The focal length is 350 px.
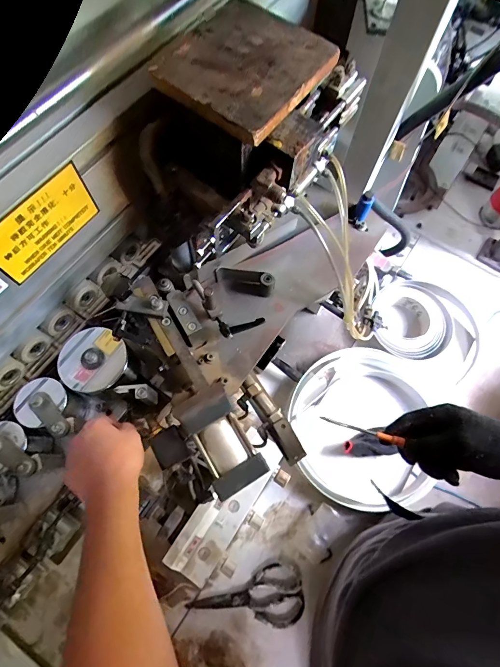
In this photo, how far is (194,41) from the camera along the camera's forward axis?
15.56 inches

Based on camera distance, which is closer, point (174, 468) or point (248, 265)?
point (174, 468)

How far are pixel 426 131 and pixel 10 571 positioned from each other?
961mm

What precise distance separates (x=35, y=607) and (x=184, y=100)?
960 mm

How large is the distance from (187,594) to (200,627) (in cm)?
6.3

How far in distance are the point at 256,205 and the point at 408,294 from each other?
605 millimetres

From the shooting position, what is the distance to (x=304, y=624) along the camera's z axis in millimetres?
706

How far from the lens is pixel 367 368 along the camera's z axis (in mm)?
889

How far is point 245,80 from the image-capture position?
1.239 ft

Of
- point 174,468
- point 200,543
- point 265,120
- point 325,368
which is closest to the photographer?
point 265,120

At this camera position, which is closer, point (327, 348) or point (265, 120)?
point (265, 120)

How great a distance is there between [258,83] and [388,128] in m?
0.304

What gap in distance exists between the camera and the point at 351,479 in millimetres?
813

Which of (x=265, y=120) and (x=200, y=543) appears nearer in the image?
(x=265, y=120)

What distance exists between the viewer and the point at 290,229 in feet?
2.221

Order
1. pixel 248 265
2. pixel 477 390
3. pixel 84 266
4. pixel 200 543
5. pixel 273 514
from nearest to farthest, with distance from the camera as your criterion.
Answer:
pixel 84 266 < pixel 248 265 < pixel 200 543 < pixel 273 514 < pixel 477 390

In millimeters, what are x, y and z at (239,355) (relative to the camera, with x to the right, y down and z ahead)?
(-18, 38, 589)

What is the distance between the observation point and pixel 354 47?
60.2 centimetres

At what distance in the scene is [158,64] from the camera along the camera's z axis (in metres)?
0.372

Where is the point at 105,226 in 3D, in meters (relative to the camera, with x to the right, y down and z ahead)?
(-0.208, -0.153, 0.514)

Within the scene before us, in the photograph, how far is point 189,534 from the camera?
0.687 m

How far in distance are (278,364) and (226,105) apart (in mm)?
590

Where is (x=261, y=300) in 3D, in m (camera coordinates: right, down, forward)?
(0.021, -0.058, 0.624)
